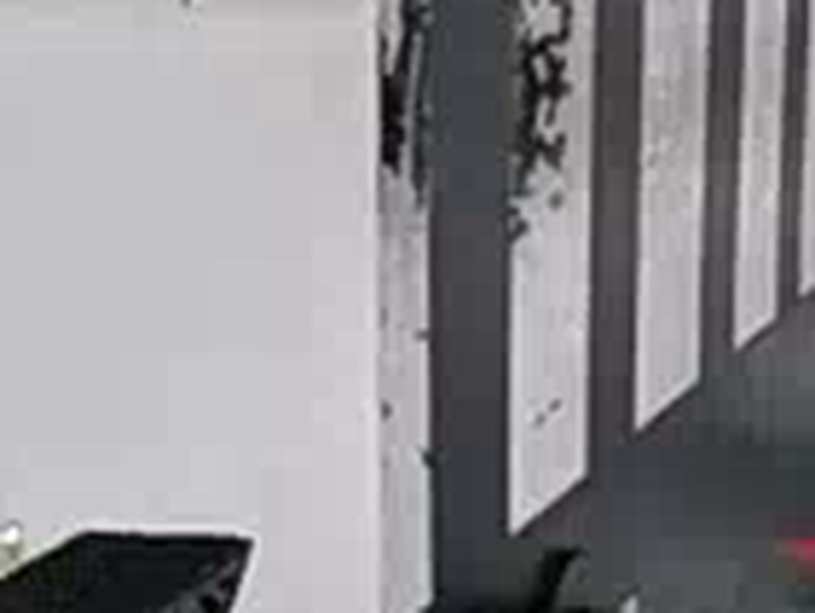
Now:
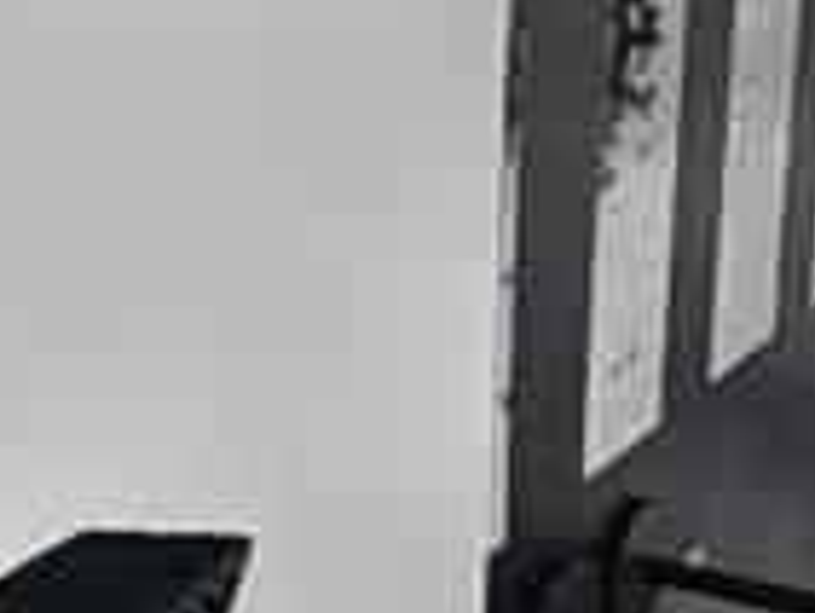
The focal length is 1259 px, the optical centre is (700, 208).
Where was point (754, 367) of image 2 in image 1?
[679, 413]
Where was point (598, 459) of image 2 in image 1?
[524, 512]
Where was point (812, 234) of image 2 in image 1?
[732, 277]
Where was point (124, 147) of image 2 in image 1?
out of view
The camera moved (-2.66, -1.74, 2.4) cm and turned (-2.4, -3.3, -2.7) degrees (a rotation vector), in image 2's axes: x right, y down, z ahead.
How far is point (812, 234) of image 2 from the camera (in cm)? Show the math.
Match in image 1: (732, 277)
Lens distortion: small
With the camera's turn undone = (732, 277) rotated by (2.4, 3.3, 2.7) degrees = (803, 227)
Shift in x = 803 - 812 = -9 px, too small to triangulate
Estimated depth ≈ 406.9 cm
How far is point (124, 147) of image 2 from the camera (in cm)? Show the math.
Match in image 1: out of view, so can't triangulate
Estimated depth ≈ 39.9 cm
